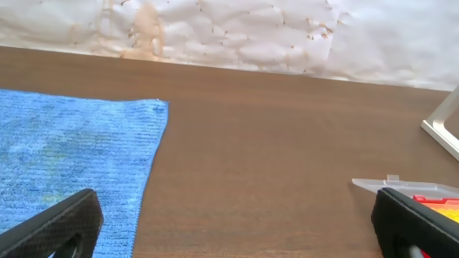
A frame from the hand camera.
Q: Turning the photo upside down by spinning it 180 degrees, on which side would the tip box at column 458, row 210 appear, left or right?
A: left
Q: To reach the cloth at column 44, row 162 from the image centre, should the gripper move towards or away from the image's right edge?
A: away from
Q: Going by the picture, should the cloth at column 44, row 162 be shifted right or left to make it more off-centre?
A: left
